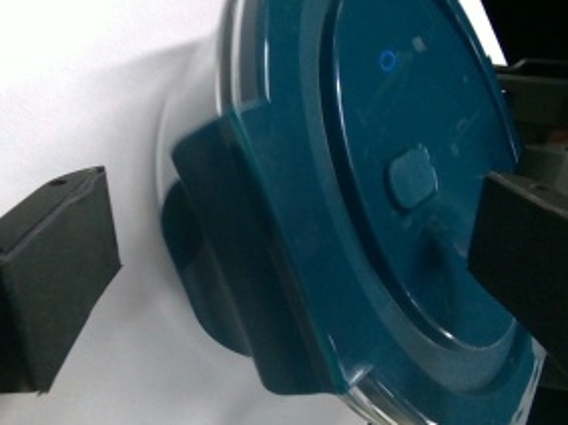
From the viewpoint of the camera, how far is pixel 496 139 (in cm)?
15.0

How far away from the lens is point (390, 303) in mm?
92

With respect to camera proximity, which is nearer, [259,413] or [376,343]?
[376,343]

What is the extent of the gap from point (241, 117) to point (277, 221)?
0.062 ft

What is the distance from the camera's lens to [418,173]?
0.108 metres

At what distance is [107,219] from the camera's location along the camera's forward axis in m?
0.098

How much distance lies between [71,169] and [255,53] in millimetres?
65

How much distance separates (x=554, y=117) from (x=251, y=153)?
183 mm

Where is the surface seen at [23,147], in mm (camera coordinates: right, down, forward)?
(-66, -16, 106)

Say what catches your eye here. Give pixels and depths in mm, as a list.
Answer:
- side latch (231, 253): 81 mm

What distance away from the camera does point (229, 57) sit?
7.8 cm

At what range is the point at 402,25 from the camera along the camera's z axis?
4.28 inches

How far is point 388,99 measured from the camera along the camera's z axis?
109mm

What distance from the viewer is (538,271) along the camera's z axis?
0.082 meters

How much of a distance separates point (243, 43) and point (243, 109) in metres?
0.015

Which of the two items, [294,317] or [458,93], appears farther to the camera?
[458,93]

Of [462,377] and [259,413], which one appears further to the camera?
[259,413]

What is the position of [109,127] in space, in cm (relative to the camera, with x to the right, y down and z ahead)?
(-5.1, -2.5, 12.5)
